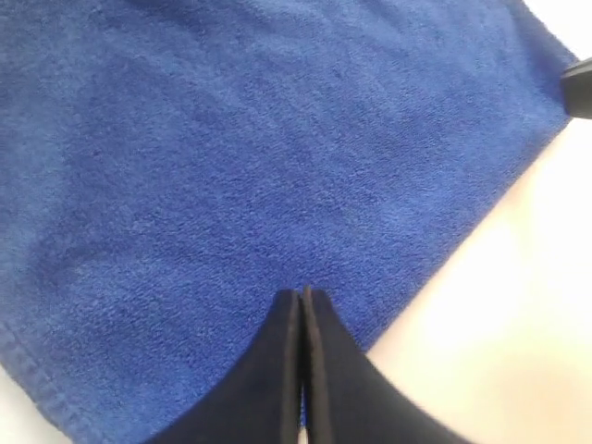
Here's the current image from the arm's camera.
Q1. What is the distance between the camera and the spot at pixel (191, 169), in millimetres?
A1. around 167 mm

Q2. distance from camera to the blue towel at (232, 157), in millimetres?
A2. around 175 mm

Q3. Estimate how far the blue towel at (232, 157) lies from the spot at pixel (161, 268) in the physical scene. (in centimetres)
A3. around 5.0 cm

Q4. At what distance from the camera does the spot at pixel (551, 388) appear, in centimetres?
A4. around 21.9 cm

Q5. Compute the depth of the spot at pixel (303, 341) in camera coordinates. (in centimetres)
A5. around 9.1 cm

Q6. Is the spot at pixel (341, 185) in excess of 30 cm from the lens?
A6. no

